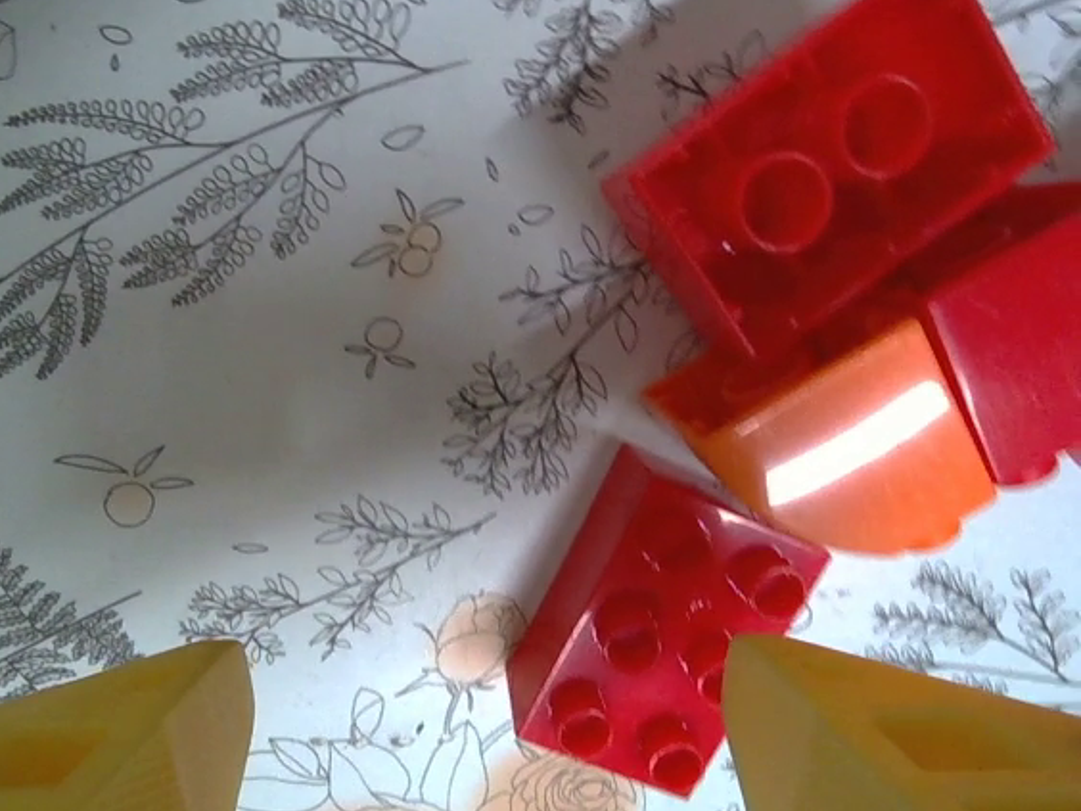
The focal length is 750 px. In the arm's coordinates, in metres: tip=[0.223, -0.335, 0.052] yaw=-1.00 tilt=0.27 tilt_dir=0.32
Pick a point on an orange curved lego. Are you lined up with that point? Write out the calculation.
Orange curved lego: pixel (840, 440)
Where the gripper would land: (471, 555)
Gap right in the image ≈ 0.046 m
Gap up in the image ≈ 0.027 m
Image right, in the arm's axes = (cos(yaw), sin(yaw)) = (cos(-1.00), sin(-1.00)) = (0.540, -0.841)
Image up, in the arm's axes = (-sin(yaw), cos(yaw)) = (0.841, 0.540)
Move = gap right * image right + gap up * image up = 0.046 * (0.540, -0.841) + 0.027 * (0.841, 0.540) = (0.048, -0.024) m
Goal = tip + move = (0.223, -0.335) + (0.048, -0.024) = (0.271, -0.359) m
Length of the move = sqrt(0.048^2 + (-0.024)^2) = 0.054 m
Lined up (within 0.02 m)? 0.054 >= 0.02, so no
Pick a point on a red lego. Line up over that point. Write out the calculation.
Red lego: pixel (614, 673)
Where the gripper would land: (471, 555)
Gap right in the image ≈ 0.021 m
Gap up in the image ≈ -0.012 m
Image right, in the arm's axes = (cos(yaw), sin(yaw)) = (cos(-1.00), sin(-1.00)) = (0.540, -0.841)
Image up, in the arm's axes = (-sin(yaw), cos(yaw)) = (0.841, 0.540)
Move = gap right * image right + gap up * image up = 0.021 * (0.540, -0.841) + (-0.012) * (0.841, 0.540) = (0.001, -0.024) m
Goal = tip + move = (0.223, -0.335) + (0.001, -0.024) = (0.224, -0.359) m
Length of the move = sqrt(0.001^2 + (-0.024)^2) = 0.024 m
Lined up to begin with (within 0.02 m)? 0.024 >= 0.02, so no
